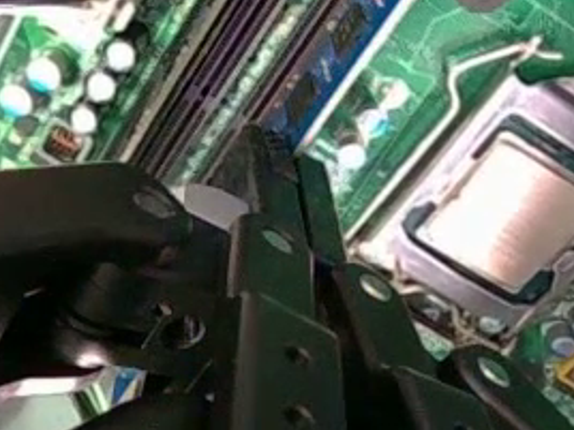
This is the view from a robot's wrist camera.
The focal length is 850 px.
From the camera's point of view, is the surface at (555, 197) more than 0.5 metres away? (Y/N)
N
